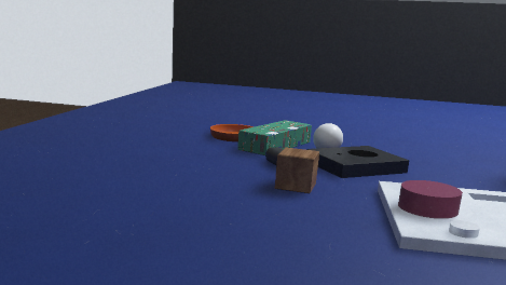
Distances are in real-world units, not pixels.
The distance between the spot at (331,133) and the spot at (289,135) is 59mm.
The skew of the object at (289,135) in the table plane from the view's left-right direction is 56°.
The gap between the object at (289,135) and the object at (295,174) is 109mm.
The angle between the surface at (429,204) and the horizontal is 90°.
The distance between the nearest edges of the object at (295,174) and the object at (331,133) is 141mm.
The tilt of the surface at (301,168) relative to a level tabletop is 90°.
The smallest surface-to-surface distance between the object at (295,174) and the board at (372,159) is 46mm.
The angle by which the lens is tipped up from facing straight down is 78°.
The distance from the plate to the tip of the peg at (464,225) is 7mm.
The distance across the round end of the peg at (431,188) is 52mm.
